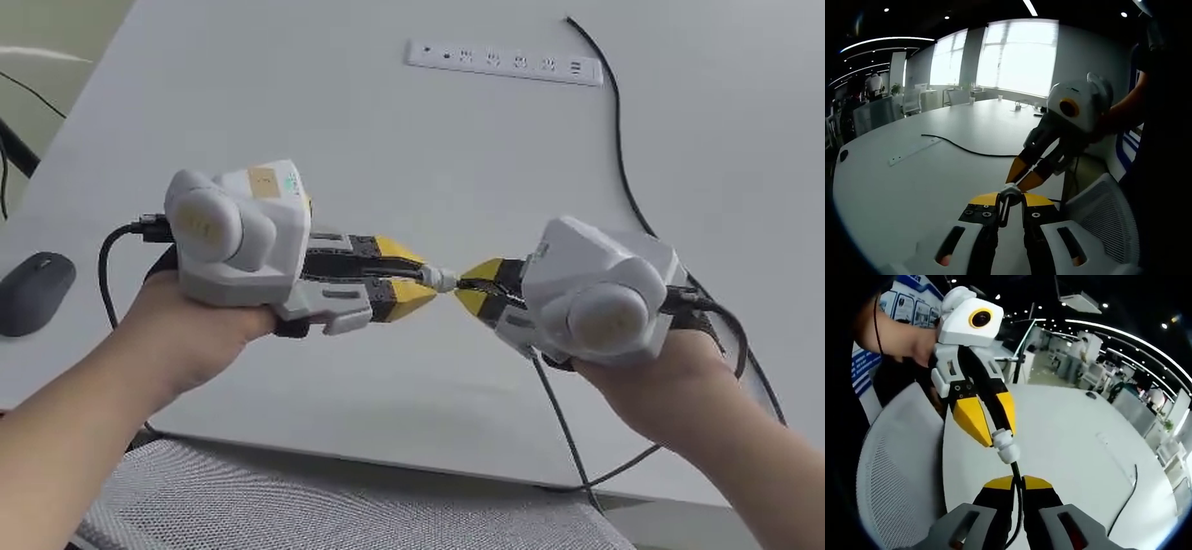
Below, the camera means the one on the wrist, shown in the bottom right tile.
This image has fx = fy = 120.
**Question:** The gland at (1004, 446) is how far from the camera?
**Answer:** 0.11 m.

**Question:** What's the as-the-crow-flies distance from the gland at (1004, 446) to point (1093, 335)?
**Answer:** 5.46 m.

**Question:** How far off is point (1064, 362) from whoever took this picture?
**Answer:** 3.28 m.

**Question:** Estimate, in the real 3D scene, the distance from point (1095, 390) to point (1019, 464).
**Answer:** 3.02 m.

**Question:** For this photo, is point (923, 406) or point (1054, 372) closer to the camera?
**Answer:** Point (923, 406).

